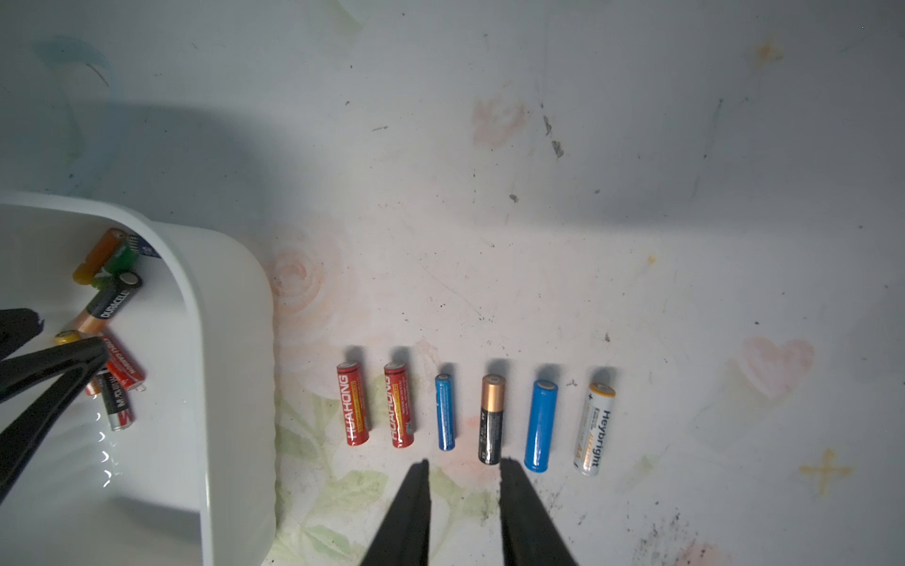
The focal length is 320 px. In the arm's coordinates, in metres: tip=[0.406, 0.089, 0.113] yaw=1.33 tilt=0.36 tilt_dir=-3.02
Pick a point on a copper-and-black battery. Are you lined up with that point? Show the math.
Copper-and-black battery: pixel (495, 382)
Going straight down, the gripper lands at: (477, 357)
Gap right in the picture ≈ 0.012 m
Gap up in the picture ≈ -0.010 m
Picture right, in the arm's axes = (cos(yaw), sin(yaw)) = (cos(1.33), sin(1.33)) = (0.238, 0.971)
Picture up, in the arm's axes = (-sin(yaw), cos(yaw)) = (-0.971, 0.238)
Move = gap right × picture right + gap up × picture up = 0.012 × (0.238, 0.971) + (-0.010) × (-0.971, 0.238) = (0.013, 0.009) m
Goal = tip + move = (0.406, 0.089) + (0.013, 0.009) = (0.419, 0.098) m
Length of the move = √(0.013² + 0.009²) = 0.016 m
Lined up (within 0.02 m)? 0.016 < 0.02, so yes
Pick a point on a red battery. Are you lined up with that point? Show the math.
Red battery: pixel (394, 370)
Going straight down, the gripper lands at: (477, 357)
Gap right in the picture ≈ -0.048 m
Gap up in the picture ≈ -0.006 m
Picture right, in the arm's axes = (cos(yaw), sin(yaw)) = (cos(1.33), sin(1.33)) = (0.238, 0.971)
Picture up, in the arm's axes = (-sin(yaw), cos(yaw)) = (-0.971, 0.238)
Move = gap right × picture right + gap up × picture up = -0.048 × (0.238, 0.971) + (-0.006) × (-0.971, 0.238) = (-0.006, -0.048) m
Goal = tip + move = (0.406, 0.089) + (-0.006, -0.048) = (0.400, 0.041) m
Length of the move = √((-0.006)² + (-0.048)²) = 0.048 m
Lined up (within 0.02 m)? 0.048 ≥ 0.02, so no
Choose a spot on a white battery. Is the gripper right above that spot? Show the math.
White battery: pixel (601, 395)
Going straight down, the gripper lands at: (477, 357)
Gap right in the picture ≈ 0.070 m
Gap up in the picture ≈ -0.013 m
Picture right, in the arm's axes = (cos(yaw), sin(yaw)) = (cos(1.33), sin(1.33)) = (0.238, 0.971)
Picture up, in the arm's axes = (-sin(yaw), cos(yaw)) = (-0.971, 0.238)
Move = gap right × picture right + gap up × picture up = 0.070 × (0.238, 0.971) + (-0.013) × (-0.971, 0.238) = (0.029, 0.065) m
Goal = tip + move = (0.406, 0.089) + (0.029, 0.065) = (0.435, 0.154) m
Length of the move = √(0.029² + 0.065²) = 0.071 m
Lined up (within 0.02 m)? 0.071 ≥ 0.02, so no
